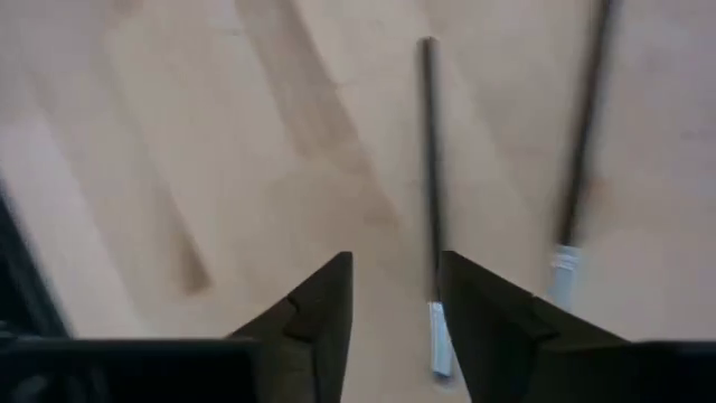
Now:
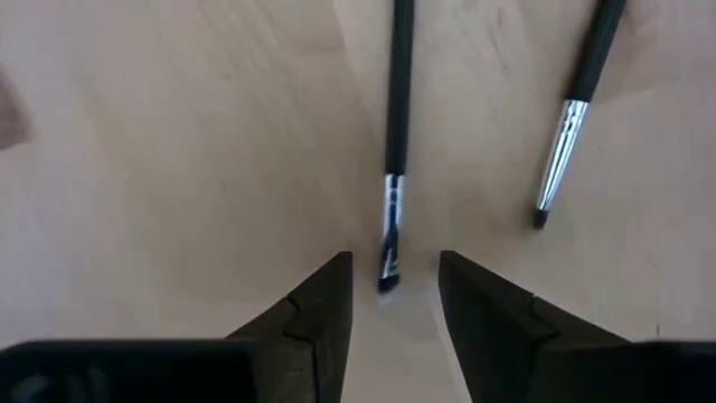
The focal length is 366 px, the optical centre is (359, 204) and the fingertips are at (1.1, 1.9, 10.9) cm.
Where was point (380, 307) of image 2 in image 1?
[439, 395]
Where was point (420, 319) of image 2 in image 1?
out of view
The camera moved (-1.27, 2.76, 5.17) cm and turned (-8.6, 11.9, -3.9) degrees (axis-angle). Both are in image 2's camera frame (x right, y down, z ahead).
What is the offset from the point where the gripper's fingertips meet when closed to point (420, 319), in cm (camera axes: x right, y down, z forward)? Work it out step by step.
Match in image 1: out of view, so can't triangulate
Depth by eye: about 11.9 cm
Right of the camera = (x - centre x) * depth / focal length = (420 - 359) * 11.9 / 366 = 2.0 cm
Down from the camera = (y - centre y) * depth / focal length = (319 - 204) * 11.9 / 366 = 3.7 cm
From the fingertips = (right, down, depth) - fingertips = (2.0, 3.7, 11.9) - (1.1, 1.9, 10.9) = (0.9, 1.8, 1.0) cm
Would the fingertips close on that exact spot? no
